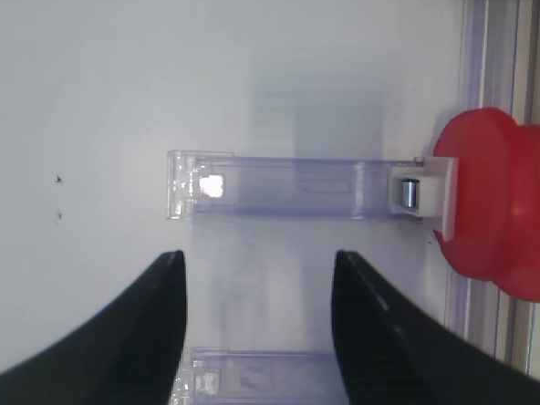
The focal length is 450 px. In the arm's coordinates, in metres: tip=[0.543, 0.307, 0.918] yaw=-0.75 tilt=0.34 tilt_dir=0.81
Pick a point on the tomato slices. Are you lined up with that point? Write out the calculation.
Tomato slices: pixel (482, 209)
Spot straight below the gripper: (255, 205)
Gap right in the image: about 0.098 m
Gap up in the image: about 0.006 m
Image right, in the arm's axes = (cos(yaw), sin(yaw)) = (cos(-0.75), sin(-0.75)) = (0.732, -0.682)
Image up, in the arm's axes = (-sin(yaw), cos(yaw)) = (0.682, 0.732)
Move = gap right * image right + gap up * image up = 0.098 * (0.732, -0.682) + 0.006 * (0.682, 0.732) = (0.076, -0.062) m
Goal = tip + move = (0.543, 0.307) + (0.076, -0.062) = (0.619, 0.245) m
Length of the move = sqrt(0.076^2 + (-0.062)^2) = 0.098 m
Lined up (within 0.02 m)? 0.098 >= 0.02, so no
